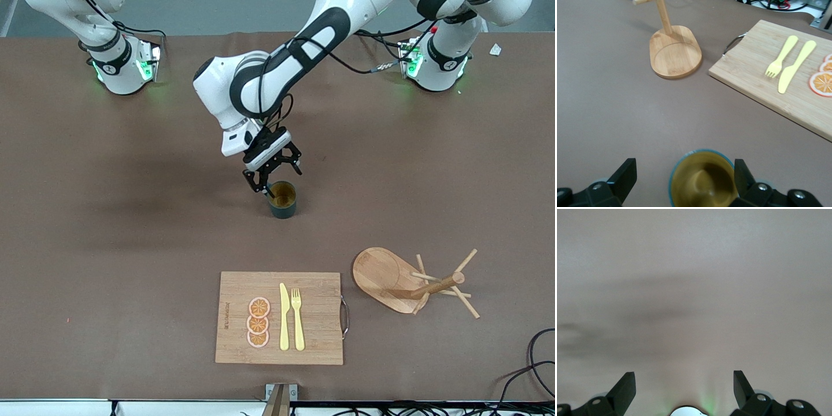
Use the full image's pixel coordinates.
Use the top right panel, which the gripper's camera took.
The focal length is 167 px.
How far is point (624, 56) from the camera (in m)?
0.489
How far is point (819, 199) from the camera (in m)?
0.241
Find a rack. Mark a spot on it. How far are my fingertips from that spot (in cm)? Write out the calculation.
Where the fingertips would meet: at (685, 168), depth ≈ 16.4 cm
Rack: at (675, 51), depth ≈ 45.4 cm
Ahead = object depth - fingertip depth = 45.4 - 16.4 = 29.0 cm
Right of the fingertips ≈ -4.6 cm
Down from the fingertips ≈ -20.7 cm
Total distance = √(ahead² + right² + down²) = √(29.0² + (-4.6)² + (-20.7)²) = 35.9 cm
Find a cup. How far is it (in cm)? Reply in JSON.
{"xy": [703, 181], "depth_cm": 27.4}
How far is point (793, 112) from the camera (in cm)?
30.4
